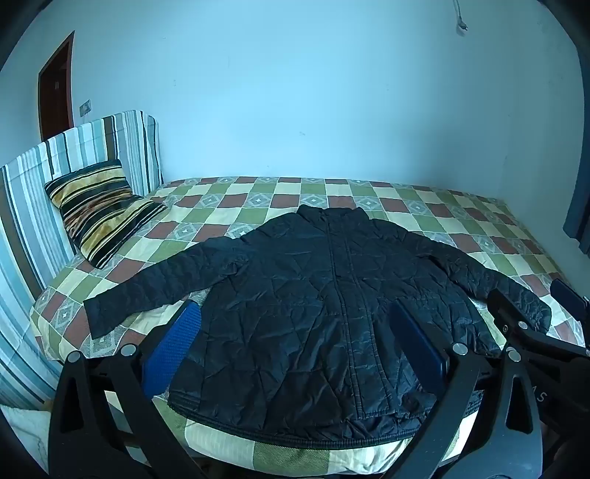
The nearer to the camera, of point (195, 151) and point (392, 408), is point (392, 408).
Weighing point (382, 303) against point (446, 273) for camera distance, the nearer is point (382, 303).
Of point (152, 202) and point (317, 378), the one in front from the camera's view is point (317, 378).
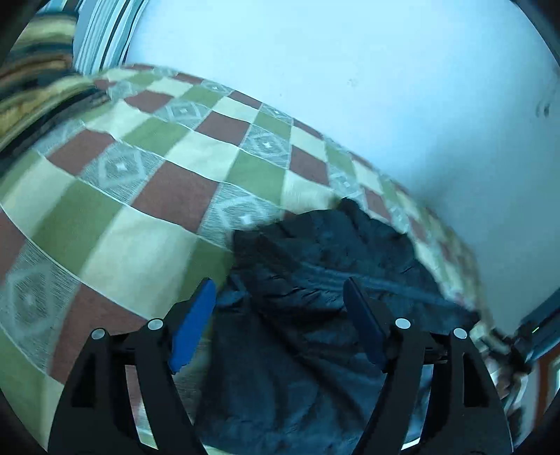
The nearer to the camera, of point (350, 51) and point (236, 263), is point (236, 263).
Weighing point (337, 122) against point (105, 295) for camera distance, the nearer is point (105, 295).
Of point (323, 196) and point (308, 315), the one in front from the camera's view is point (308, 315).
